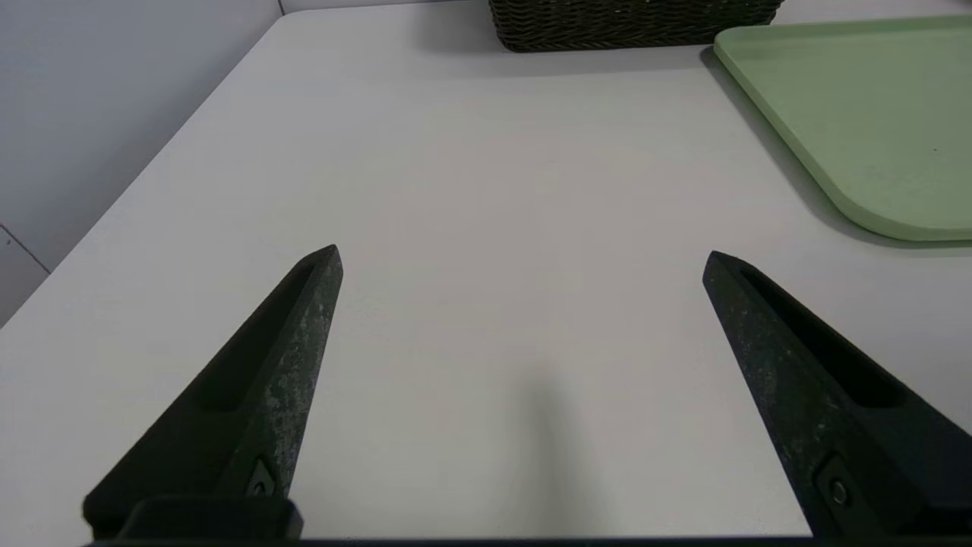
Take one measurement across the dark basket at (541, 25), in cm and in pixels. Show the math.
Physical span ≈ 20.4 cm
Edge pixels: (495, 25), (737, 25)
Span in pixels = 737 − 495 = 242 px
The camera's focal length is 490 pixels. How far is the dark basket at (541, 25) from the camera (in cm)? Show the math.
Distance from the camera = focal length × physical span / span in pixels = 490 × 20.4 / 242 = 41.3 cm
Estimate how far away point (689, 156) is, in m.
0.30
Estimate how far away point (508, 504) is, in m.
0.16
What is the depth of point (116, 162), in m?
0.34
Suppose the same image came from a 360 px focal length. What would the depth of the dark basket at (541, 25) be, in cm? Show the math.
Distance from the camera = focal length × physical span / span in pixels = 360 × 20.4 / 242 = 30.3 cm
